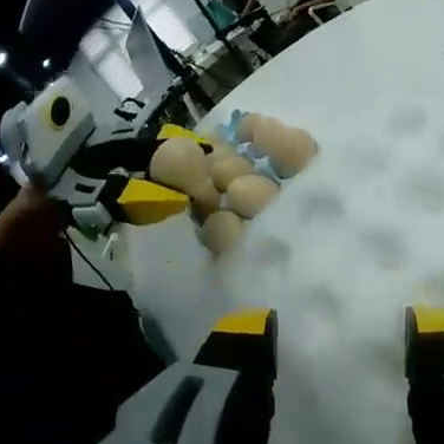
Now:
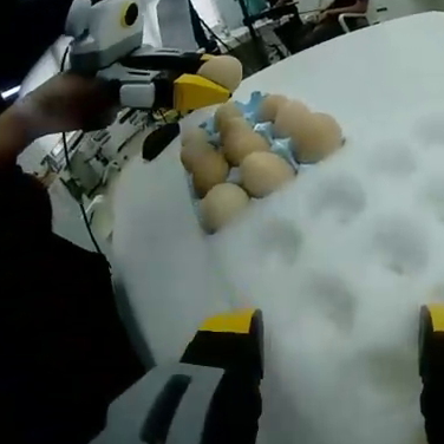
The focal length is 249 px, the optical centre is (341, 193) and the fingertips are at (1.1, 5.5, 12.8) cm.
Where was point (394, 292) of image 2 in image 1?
[381, 291]
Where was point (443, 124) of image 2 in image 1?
[414, 111]
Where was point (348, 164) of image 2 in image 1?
[326, 171]
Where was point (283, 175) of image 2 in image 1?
[268, 193]
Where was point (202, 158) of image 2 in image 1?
[194, 190]
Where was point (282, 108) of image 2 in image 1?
[258, 128]
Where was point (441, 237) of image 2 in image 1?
[424, 229]
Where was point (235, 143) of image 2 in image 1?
[220, 172]
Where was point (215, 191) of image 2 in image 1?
[211, 219]
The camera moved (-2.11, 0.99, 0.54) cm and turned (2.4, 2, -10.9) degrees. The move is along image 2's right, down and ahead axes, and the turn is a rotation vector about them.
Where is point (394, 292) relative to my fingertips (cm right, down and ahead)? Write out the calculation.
Same point in image 1: (381, 291)
Lens distortion: small
Corrected for the turn = (381, 291) rotated by (-2.4, -2, 10.9) degrees = (352, 308)
Shift in x = 352 - 394 = -42 px
Pixels from centre = 352 - 341 = 11 px
Depth = (focal length × move right - pixels from centre × move ahead) / shift = (249 × (-2.11) - 11 × 0.54) / (-42) = (-525.39 - 5.94) / (-42) = -531.33 / (-42) = 12.7 cm
Right of the camera ≈ 2.9 cm
Down from the camera ≈ 5.4 cm
From the fingertips = (right, down, depth) - fingertips = (2.9, 5.4, 12.7) - (1.1, 5.5, 12.8) = (1.8, -0.1, -0.1) cm
Between the fingers? yes
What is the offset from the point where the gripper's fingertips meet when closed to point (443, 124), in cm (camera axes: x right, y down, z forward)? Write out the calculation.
Same point in image 1: (414, 111)
Lens distortion: too large to triangulate
Depth by eye ≈ 20.2 cm
Right of the camera ≈ 9.1 cm
Down from the camera ≈ -6.2 cm
From the fingertips = (right, down, depth) - fingertips = (9.1, -6.2, 20.2) - (1.1, 5.5, 12.8) = (8.0, -11.7, 7.4) cm
Between the fingers? no
